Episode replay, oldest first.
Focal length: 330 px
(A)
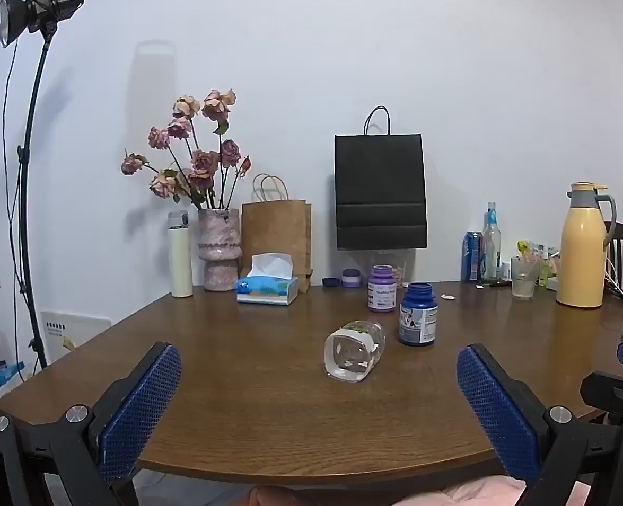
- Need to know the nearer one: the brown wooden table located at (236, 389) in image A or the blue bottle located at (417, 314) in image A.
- The brown wooden table
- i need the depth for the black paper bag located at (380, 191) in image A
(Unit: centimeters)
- 87.2cm
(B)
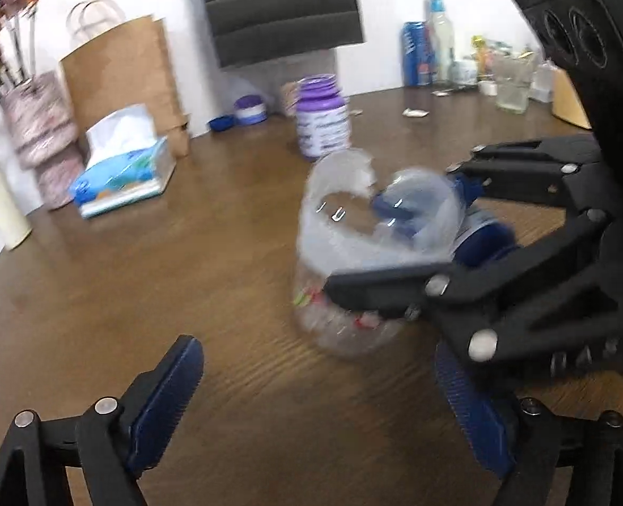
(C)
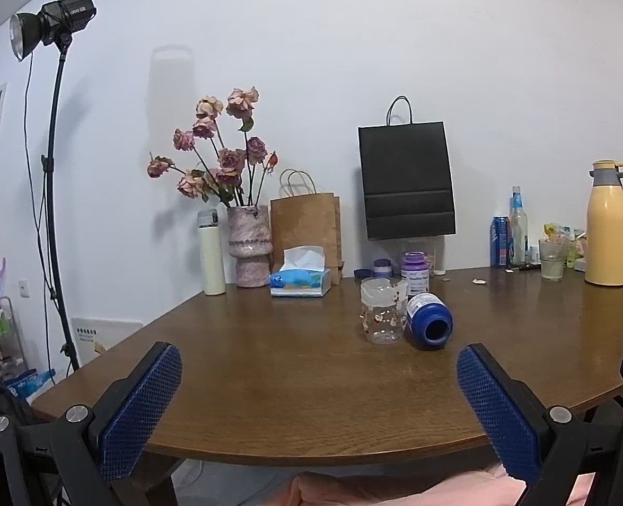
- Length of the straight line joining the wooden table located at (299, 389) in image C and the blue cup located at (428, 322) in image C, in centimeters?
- 19.3cm
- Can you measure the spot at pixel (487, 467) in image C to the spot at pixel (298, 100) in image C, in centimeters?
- 105.0cm
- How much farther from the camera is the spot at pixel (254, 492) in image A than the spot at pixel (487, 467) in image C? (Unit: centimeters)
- 5.3cm
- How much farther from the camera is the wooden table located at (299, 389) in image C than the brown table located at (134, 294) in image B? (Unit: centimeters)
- 11.0cm
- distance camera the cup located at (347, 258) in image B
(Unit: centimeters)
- 11.7cm
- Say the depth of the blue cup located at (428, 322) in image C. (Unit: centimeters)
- 41.7cm
